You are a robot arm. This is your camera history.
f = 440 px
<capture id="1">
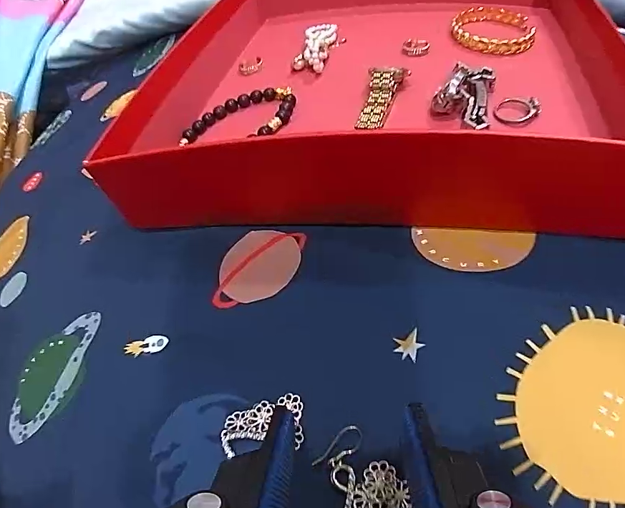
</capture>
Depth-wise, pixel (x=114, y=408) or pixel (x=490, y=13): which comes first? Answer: Pixel (x=114, y=408).
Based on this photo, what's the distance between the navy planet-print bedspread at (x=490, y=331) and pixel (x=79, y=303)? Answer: Approx. 186mm.
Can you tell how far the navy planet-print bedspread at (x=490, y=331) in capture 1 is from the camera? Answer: Approx. 140mm.
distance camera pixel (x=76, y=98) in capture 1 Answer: Approx. 381mm.
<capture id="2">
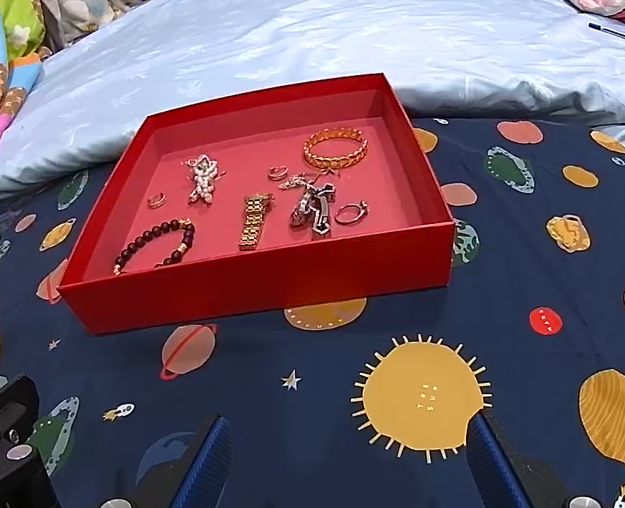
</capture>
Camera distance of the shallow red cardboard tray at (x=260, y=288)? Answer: Approx. 252mm.
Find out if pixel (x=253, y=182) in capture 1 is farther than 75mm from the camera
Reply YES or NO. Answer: YES.
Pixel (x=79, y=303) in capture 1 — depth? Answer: Approx. 199mm.
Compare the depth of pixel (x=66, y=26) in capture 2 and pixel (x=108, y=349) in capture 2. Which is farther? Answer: Pixel (x=66, y=26) in capture 2.
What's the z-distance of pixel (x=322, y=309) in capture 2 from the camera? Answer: Approx. 262mm.
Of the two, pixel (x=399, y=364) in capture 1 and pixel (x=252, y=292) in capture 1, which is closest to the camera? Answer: Pixel (x=399, y=364) in capture 1.
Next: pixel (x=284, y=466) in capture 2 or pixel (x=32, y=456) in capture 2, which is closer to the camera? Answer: Pixel (x=32, y=456) in capture 2.
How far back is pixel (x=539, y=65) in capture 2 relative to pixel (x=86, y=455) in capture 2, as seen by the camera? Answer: Approx. 232mm.
